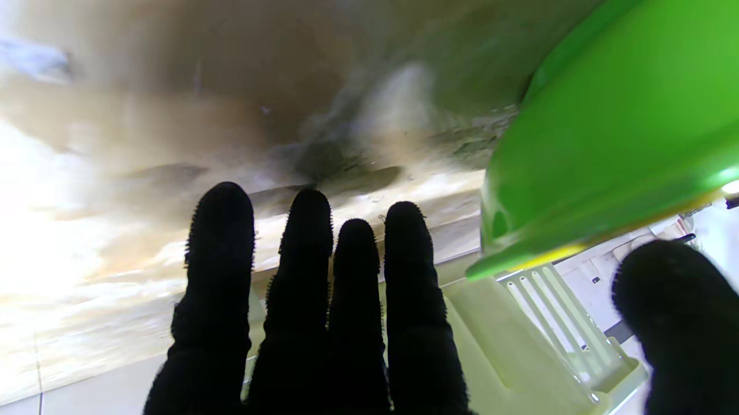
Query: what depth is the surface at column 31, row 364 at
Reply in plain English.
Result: Looking through the camera, the surface at column 31, row 364 is about 229 millimeters away.
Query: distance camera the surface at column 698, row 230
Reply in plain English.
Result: The surface at column 698, row 230 has a depth from the camera of 1876 millimeters.
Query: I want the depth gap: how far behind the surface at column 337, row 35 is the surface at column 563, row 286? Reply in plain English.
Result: Seen from the camera, the surface at column 563, row 286 lies further off than the surface at column 337, row 35 by about 272 millimeters.
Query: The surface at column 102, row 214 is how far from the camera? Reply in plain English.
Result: The camera's distance to the surface at column 102, row 214 comes out to 96 millimeters.
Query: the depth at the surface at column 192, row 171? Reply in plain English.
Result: The camera sees the surface at column 192, row 171 at a depth of 95 millimeters.
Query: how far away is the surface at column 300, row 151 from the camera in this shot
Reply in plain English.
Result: Judging by eye, the surface at column 300, row 151 is 106 millimeters from the camera.
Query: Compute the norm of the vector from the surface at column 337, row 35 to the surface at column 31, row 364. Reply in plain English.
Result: From the surface at column 337, row 35 to the surface at column 31, row 364 it is 341 millimeters.
